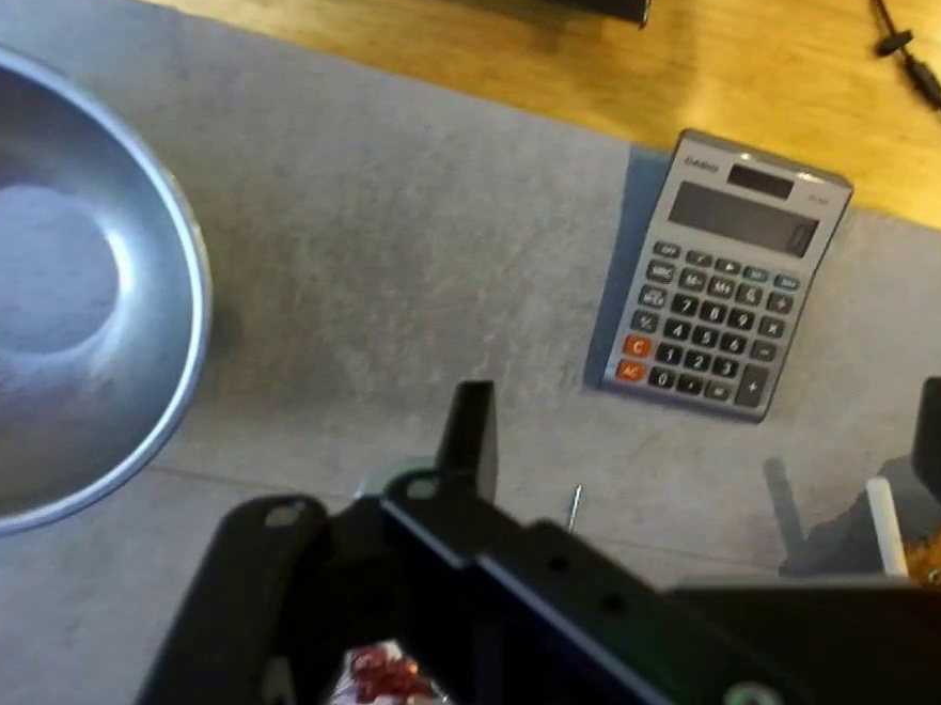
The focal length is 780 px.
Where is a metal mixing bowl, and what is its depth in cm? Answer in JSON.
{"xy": [28, 266], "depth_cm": 37.3}
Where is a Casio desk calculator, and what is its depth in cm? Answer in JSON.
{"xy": [727, 279], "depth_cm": 42.7}
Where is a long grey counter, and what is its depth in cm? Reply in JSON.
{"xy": [382, 203], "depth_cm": 40.2}
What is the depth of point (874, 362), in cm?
47.0
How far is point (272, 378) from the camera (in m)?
0.408
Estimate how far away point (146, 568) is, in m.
0.413
